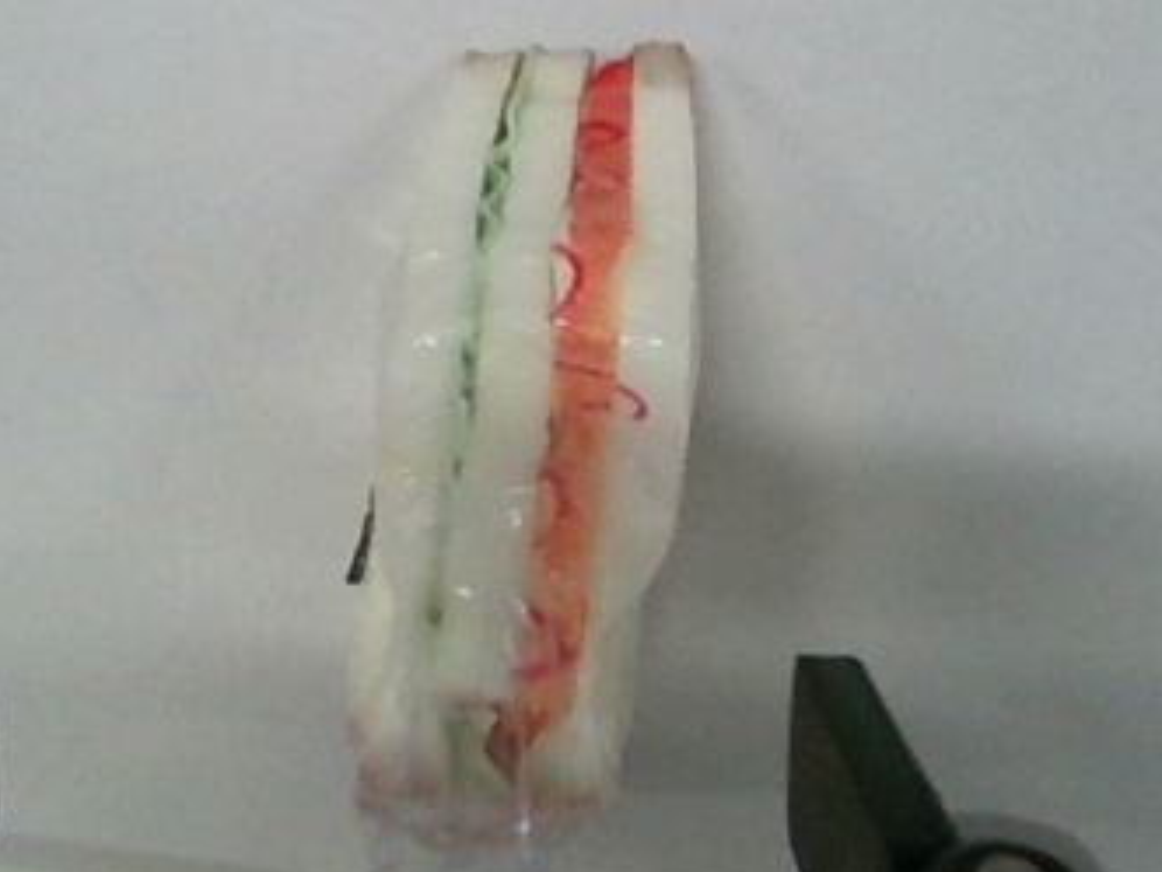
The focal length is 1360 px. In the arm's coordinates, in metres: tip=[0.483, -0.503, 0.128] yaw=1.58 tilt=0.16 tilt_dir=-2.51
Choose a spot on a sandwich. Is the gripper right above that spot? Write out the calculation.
Sandwich: pixel (530, 393)
Spot straight below the gripper: (453, 559)
Error right in the picture ≈ 0.012 m
Error up in the picture ≈ 0.026 m
Picture right, in the arm's axes = (cos(yaw), sin(yaw)) = (cos(1.58), sin(1.58)) = (-0.009, 1.000)
Picture up, in the arm's axes = (-sin(yaw), cos(yaw)) = (-1.000, -0.009)
Move = error right × picture right + error up × picture up = 0.012 × (-0.009, 1.000) + 0.026 × (-1.000, -0.009) = (-0.026, 0.012) m
New position = tip + move = (0.483, -0.503) + (-0.026, 0.012) = (0.457, -0.491) m
Distance to move = √((-0.026)² + 0.012²) = 0.029 m
Lined up (within 0.02 m)? 0.029 ≥ 0.02, so no
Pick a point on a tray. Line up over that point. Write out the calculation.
Tray: pixel (5, 82)
Spot straight below the gripper: (453, 559)
Error right in the picture ≈ -0.103 m
Error up in the picture ≈ 0.082 m
Picture right, in the arm's axes = (cos(yaw), sin(yaw)) = (cos(1.58), sin(1.58)) = (-0.009, 1.000)
Picture up, in the arm's axes = (-sin(yaw), cos(yaw)) = (-1.000, -0.009)
Move = error right × picture right + error up × picture up = -0.103 × (-0.009, 1.000) + 0.082 × (-1.000, -0.009) = (-0.081, -0.104) m
New position = tip + move = (0.483, -0.503) + (-0.081, -0.104) = (0.402, -0.607) m
Distance to move = √((-0.081)² + (-0.104)²) = 0.132 m
Lined up already (within 0.02 m)? 0.132 ≥ 0.02, so no
